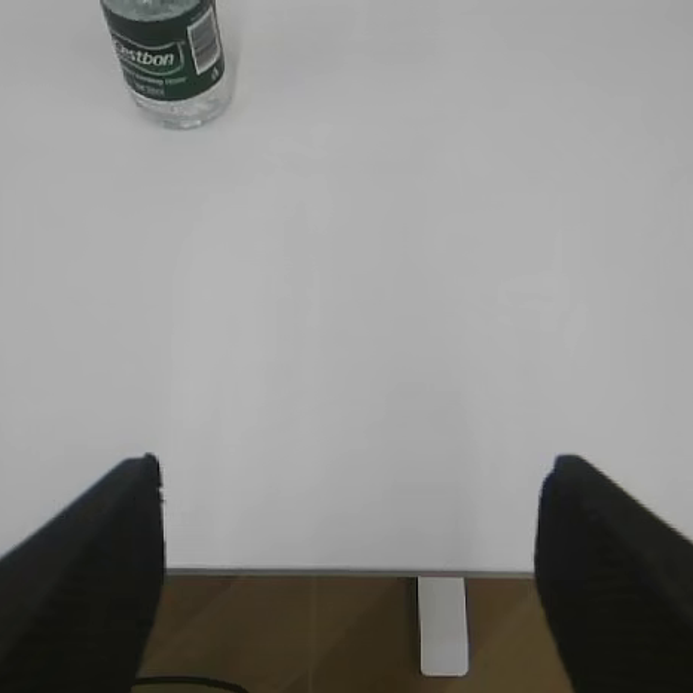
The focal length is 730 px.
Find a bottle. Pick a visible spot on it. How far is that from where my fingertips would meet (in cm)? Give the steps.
Where the fingertips would meet: at (345, 484), depth ≈ 12.1 cm
Bottle: at (168, 48), depth ≈ 41.2 cm
Ahead = object depth - fingertip depth = 41.2 - 12.1 = 29.1 cm
Right of the fingertips ≈ -10.2 cm
Down from the fingertips ≈ -18.4 cm
Distance = sqrt(ahead^2 + right^2 + down^2) = sqrt(29.1^2 + (-10.2)^2 + (-18.4)^2) = 35.9 cm
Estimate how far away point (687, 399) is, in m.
0.395
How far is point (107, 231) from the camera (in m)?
0.437
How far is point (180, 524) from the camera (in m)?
0.358
